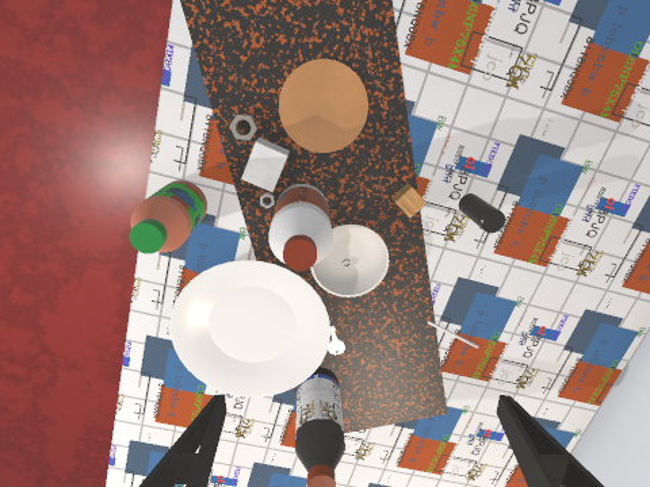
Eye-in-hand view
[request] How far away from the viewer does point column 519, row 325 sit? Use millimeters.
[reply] Approx. 570 mm
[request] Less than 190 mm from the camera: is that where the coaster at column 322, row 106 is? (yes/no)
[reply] No
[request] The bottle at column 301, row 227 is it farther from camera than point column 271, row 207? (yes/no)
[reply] No
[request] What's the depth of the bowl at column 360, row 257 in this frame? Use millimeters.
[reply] Approx. 521 mm
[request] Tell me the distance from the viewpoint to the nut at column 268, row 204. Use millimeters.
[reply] Approx. 490 mm
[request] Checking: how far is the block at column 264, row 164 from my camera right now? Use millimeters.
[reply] Approx. 442 mm
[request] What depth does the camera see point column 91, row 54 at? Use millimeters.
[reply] Approx. 1012 mm
